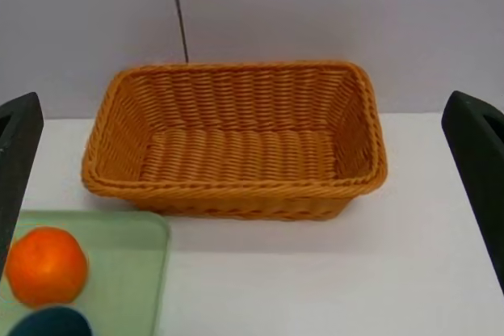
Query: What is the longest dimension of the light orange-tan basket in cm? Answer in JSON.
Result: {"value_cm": 28.8}
